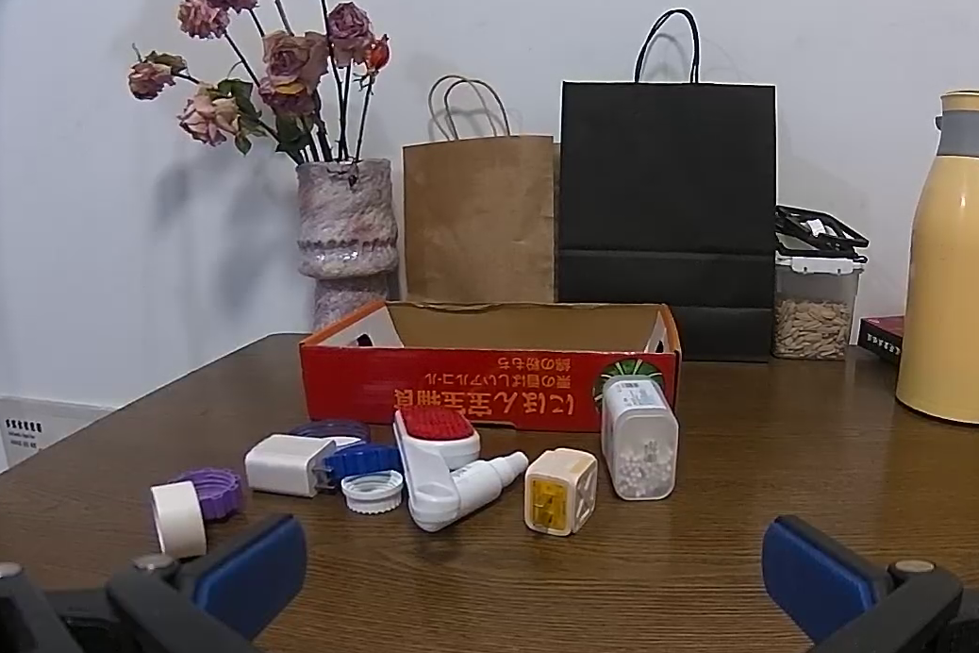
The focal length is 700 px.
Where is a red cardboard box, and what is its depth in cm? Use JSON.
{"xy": [526, 365], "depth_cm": 56.6}
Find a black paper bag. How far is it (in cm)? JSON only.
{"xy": [668, 169], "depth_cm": 76.9}
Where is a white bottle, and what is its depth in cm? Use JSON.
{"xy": [641, 433], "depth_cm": 44.3}
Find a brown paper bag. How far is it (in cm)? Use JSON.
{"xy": [479, 199], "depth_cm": 85.4}
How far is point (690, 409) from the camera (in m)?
0.633
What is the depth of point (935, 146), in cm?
80.8
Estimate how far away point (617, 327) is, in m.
0.776
